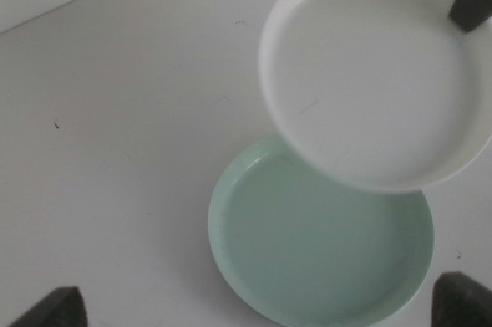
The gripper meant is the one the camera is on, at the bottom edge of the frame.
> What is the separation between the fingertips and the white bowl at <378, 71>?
roughly 32.6 cm
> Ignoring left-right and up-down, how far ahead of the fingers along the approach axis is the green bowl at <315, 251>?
roughly 33.2 cm
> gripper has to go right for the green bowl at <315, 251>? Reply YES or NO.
YES
